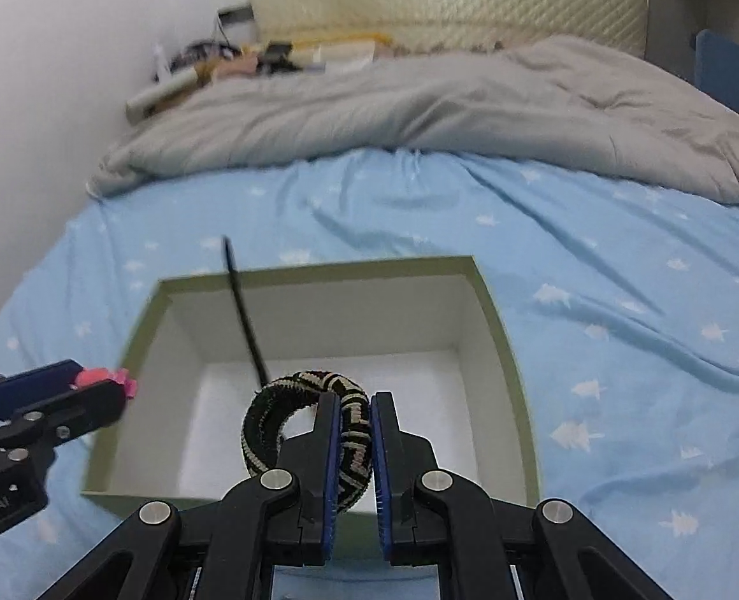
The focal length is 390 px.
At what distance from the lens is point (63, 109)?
0.895 m

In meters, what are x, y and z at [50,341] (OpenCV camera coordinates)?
(-0.409, 0.053, 0.380)

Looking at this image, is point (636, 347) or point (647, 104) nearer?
point (636, 347)

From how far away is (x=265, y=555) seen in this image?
6.2cm

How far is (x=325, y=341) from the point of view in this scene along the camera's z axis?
1.081ft

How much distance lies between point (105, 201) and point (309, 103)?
453 millimetres

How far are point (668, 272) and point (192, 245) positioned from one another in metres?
0.635

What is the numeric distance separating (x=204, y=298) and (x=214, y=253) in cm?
20.9

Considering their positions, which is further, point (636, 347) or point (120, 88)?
point (120, 88)

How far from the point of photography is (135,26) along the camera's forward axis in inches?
44.52

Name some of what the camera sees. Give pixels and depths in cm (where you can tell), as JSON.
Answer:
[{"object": "black-and-cream woven bangle", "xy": [288, 420]}, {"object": "pale green open box", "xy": [518, 407], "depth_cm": 19.3}]

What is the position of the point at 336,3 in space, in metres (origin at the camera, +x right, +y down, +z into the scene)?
(-0.122, -1.235, 1.287)

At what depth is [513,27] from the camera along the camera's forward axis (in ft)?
4.109

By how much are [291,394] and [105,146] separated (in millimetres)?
1532

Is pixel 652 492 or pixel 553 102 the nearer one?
pixel 652 492

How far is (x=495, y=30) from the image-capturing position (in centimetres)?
128.1

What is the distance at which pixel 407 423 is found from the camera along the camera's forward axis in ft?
0.977

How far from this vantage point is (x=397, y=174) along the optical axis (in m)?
0.577
